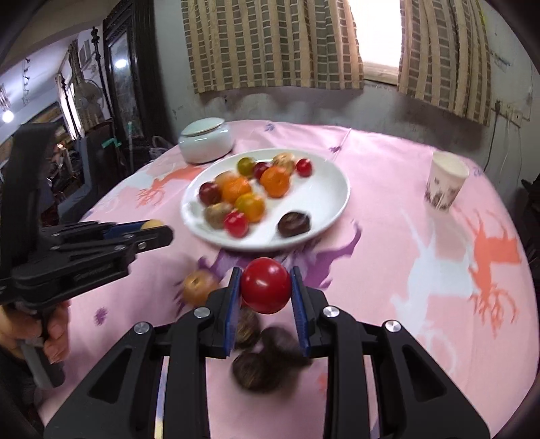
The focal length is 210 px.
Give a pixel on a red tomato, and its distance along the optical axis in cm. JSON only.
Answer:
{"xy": [266, 289], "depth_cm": 9.9}

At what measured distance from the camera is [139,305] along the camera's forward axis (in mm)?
207

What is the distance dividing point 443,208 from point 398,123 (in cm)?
74.1

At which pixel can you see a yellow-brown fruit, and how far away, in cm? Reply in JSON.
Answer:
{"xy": [199, 286], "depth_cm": 19.3}

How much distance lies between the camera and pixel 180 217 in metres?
0.32

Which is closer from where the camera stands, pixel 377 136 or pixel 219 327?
pixel 219 327

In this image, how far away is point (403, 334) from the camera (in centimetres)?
5.4

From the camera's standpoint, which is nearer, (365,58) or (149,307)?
(149,307)

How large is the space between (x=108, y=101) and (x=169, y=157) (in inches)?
60.29

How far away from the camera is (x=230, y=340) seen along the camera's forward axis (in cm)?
6.7

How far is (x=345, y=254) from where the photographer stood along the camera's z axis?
23.4 centimetres

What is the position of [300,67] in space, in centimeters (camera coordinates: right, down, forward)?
(12.9, -60.2, 65.0)

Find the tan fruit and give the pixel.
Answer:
(153, 224)

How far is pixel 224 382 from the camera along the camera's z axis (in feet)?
0.47

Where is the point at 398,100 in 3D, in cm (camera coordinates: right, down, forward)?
(58.9, -53.6, 67.8)

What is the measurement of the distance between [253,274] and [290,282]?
2.0 centimetres

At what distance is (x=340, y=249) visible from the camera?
0.24 m

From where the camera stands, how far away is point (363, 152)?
403mm

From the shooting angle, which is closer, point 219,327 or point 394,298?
point 219,327

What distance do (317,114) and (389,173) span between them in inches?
28.48
